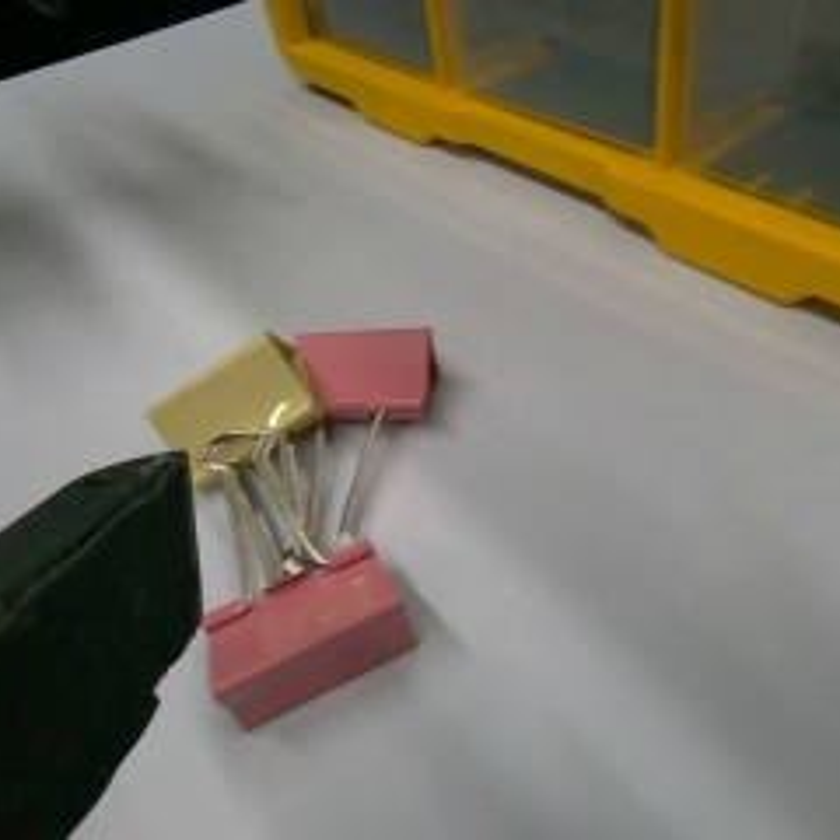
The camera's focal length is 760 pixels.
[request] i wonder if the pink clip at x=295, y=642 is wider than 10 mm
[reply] yes
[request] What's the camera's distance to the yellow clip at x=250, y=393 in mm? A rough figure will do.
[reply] 207 mm
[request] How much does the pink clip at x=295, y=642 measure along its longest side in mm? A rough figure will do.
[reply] 42 mm
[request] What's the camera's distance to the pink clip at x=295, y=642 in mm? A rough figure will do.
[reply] 159 mm
